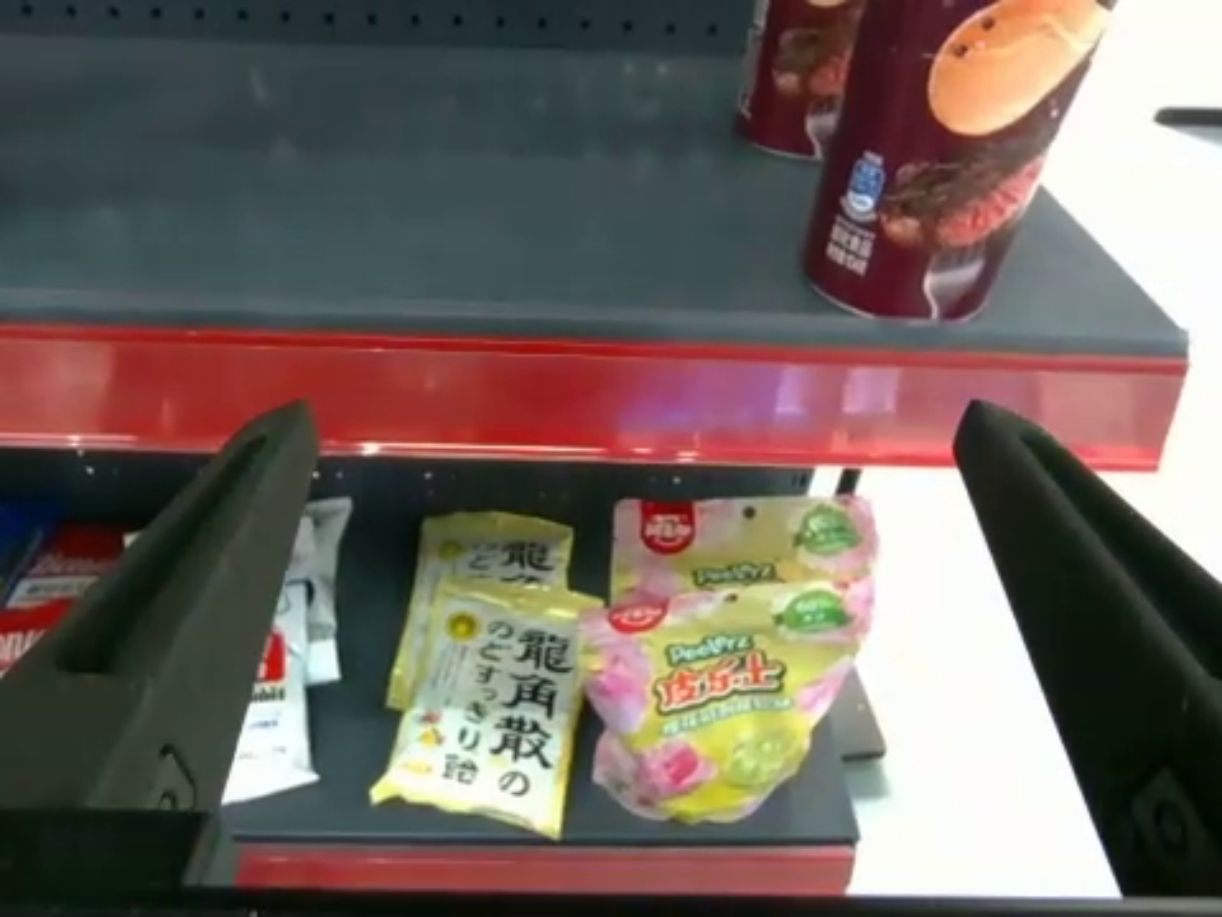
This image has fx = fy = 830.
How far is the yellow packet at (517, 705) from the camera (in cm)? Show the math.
Real size ~ 11.8 cm
Endpoints: (419, 687), (577, 717)
Apparent size = sqrt((577 - 419)**2 + (717 - 687)**2) = 161 px
Distance = focal length * real size / apparent size = 830 * 11.8 / 161 = 60.8 cm
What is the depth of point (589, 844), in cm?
56.4
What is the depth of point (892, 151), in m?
0.238
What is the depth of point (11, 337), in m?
0.245
